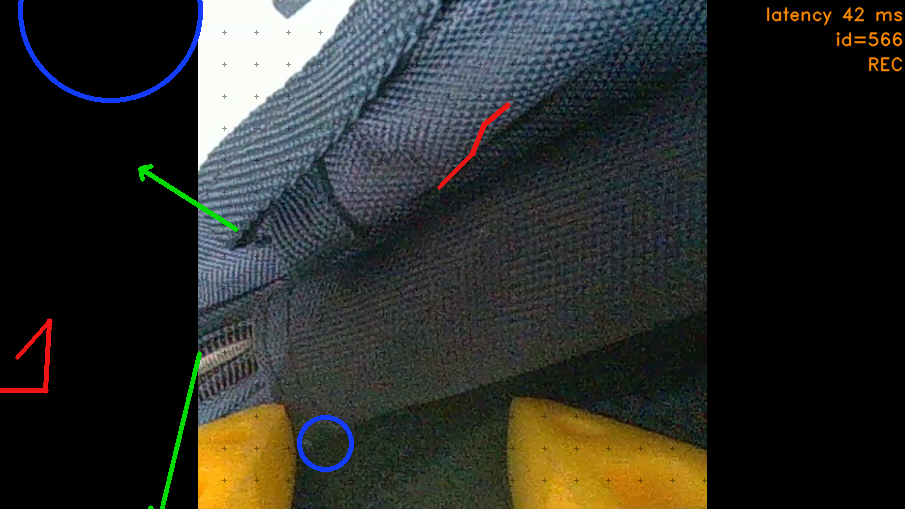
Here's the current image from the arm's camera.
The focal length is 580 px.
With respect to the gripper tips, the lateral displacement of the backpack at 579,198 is 0.7 inches to the right.
